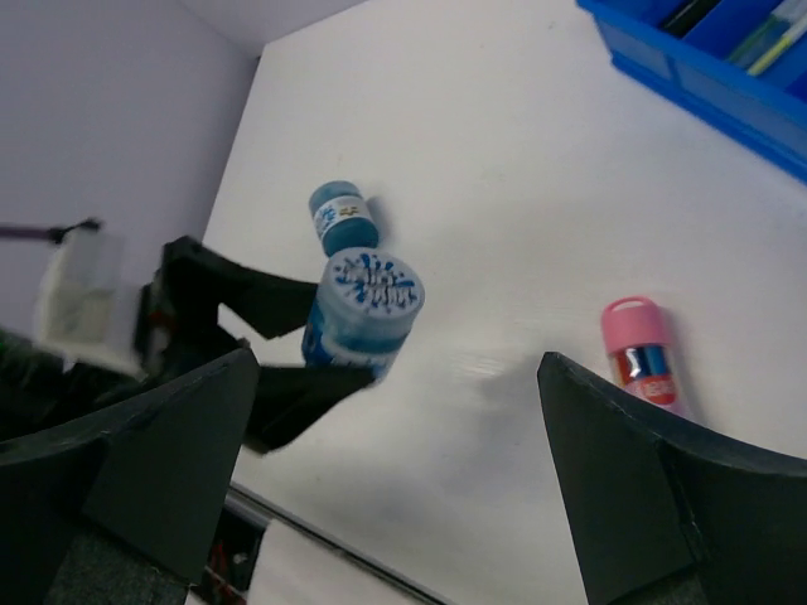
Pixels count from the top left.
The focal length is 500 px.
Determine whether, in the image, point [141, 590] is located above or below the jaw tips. below
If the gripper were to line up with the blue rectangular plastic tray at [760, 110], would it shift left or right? right
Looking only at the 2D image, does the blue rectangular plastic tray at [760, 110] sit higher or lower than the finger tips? higher
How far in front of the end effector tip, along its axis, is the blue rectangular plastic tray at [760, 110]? 0.204 metres
